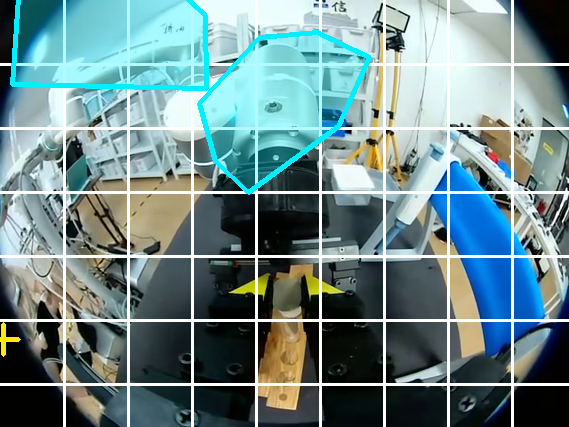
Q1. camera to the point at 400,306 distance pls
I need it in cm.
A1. 28.1

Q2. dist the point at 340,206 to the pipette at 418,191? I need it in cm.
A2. 31.7

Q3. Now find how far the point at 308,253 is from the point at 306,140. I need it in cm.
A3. 9.8

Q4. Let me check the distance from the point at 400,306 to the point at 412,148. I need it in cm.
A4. 249.1

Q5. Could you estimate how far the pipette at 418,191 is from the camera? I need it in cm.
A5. 20.3

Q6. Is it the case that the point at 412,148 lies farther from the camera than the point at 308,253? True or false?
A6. True

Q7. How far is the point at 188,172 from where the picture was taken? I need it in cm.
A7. 216.3

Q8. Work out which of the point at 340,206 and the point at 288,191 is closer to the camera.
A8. point at 288,191

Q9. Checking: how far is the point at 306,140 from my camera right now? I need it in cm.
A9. 16.4

